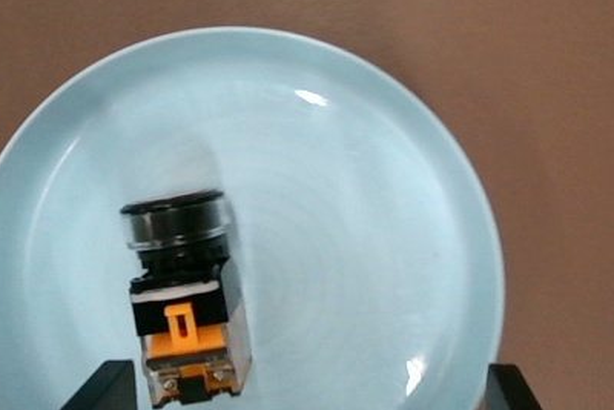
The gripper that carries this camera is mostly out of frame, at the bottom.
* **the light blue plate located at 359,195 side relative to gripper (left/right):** right
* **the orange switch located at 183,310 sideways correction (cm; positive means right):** -4
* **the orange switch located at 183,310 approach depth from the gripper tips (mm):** 25
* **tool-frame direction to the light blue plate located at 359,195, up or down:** up
